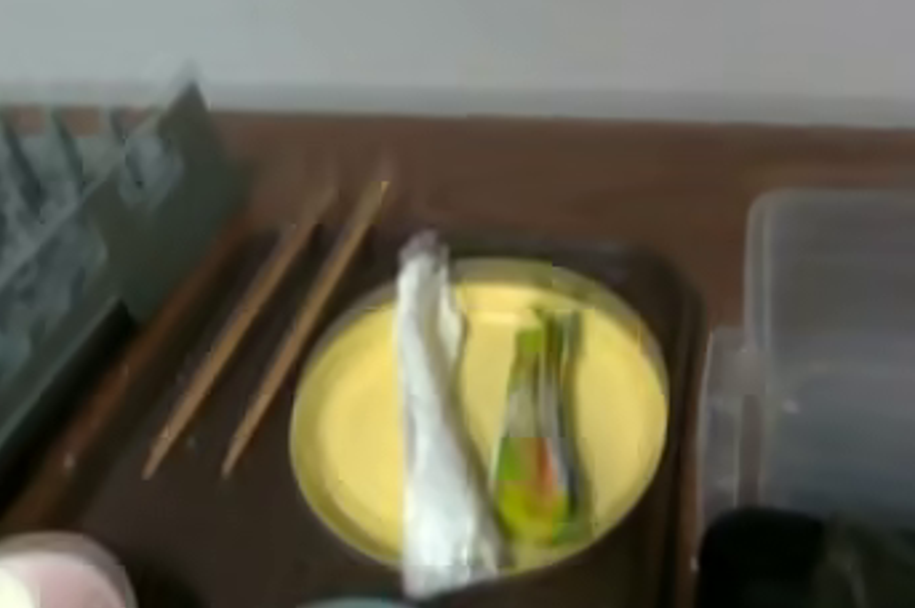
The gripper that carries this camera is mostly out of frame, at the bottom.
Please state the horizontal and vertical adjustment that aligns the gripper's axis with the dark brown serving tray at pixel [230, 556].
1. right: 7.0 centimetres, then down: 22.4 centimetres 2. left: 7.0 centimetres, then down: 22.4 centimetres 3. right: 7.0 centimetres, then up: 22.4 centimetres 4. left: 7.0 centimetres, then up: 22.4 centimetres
2
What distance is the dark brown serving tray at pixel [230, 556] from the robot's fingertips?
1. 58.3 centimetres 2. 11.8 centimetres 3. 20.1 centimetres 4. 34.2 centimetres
4
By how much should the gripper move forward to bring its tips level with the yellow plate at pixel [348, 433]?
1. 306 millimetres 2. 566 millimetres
1
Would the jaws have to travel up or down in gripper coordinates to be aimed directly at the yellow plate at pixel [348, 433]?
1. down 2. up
1
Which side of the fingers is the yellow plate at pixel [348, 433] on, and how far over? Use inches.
left: 0.6 inches
